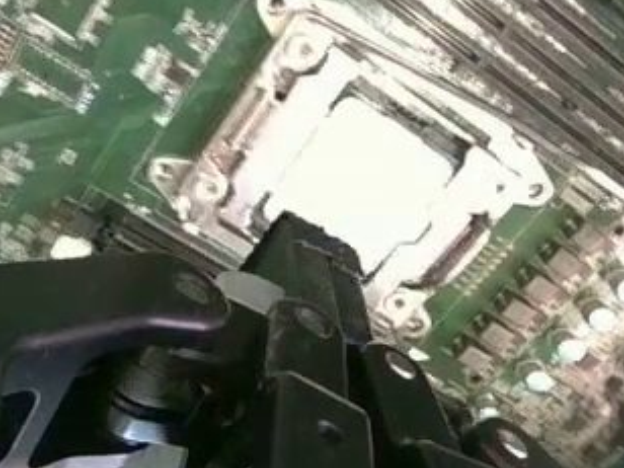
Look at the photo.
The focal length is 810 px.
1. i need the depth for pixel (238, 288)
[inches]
That's 5.3 in.
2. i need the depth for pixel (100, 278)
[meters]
Its depth is about 0.105 m.
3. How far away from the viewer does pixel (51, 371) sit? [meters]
I'd estimate 0.092 m.
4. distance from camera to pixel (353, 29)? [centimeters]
22.1 cm, roughly.
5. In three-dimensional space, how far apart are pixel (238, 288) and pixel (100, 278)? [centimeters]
I get 3.4 cm.
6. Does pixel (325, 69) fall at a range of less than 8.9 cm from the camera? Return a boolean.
False
